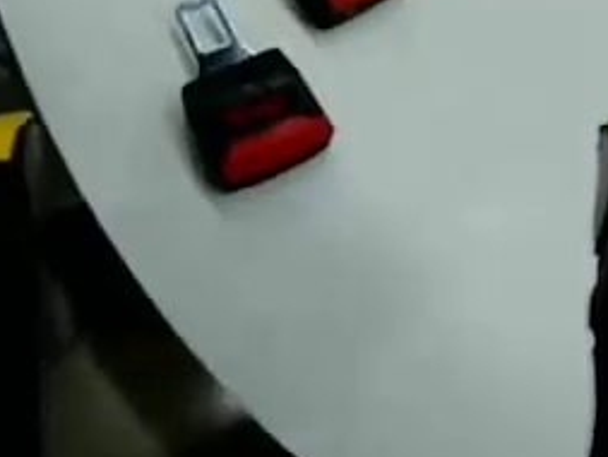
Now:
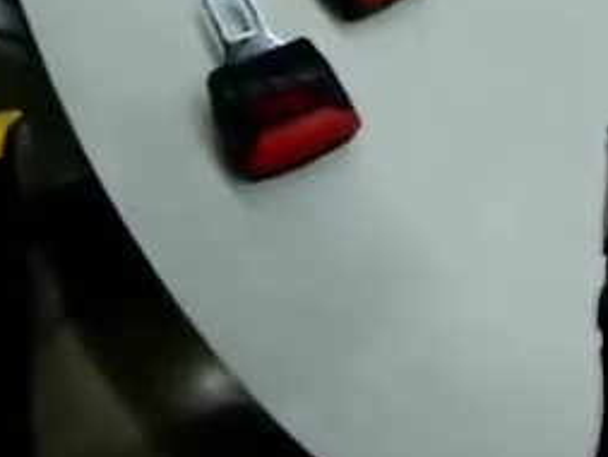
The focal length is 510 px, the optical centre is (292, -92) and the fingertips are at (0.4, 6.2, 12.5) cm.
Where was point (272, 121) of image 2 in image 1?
[244, 130]
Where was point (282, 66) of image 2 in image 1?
[254, 75]
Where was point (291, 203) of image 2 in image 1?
[270, 211]
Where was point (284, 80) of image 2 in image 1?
[255, 88]
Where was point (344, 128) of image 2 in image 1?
[318, 135]
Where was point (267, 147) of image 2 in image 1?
[240, 157]
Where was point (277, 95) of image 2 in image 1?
[249, 103]
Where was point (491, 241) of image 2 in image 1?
[476, 247]
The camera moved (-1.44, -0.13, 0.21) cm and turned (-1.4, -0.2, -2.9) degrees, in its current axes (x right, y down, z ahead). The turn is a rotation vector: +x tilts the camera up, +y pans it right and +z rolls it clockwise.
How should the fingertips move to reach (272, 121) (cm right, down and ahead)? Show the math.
Match in image 1: (244, 130)
Lens distortion: too large to triangulate
Depth ≈ 18.3 cm
Right of the camera ≈ -0.8 cm
Down from the camera ≈ 8.2 cm
Offset = (right, down, depth) - fingertips = (-0.8, 8.2, 18.3) - (0.4, 6.2, 12.5) = (-1.2, 2.0, 5.8) cm
Would the fingertips close on that exact spot? no
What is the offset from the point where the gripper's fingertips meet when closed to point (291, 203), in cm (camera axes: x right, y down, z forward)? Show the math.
Match in image 1: (270, 211)
Lens distortion: too large to triangulate
Depth ≈ 18.3 cm
Right of the camera ≈ 0.0 cm
Down from the camera ≈ 12.0 cm
Offset = (right, down, depth) - fingertips = (0.0, 12.0, 18.3) - (0.4, 6.2, 12.5) = (-0.4, 5.8, 5.8) cm
Would the fingertips close on that exact spot? no
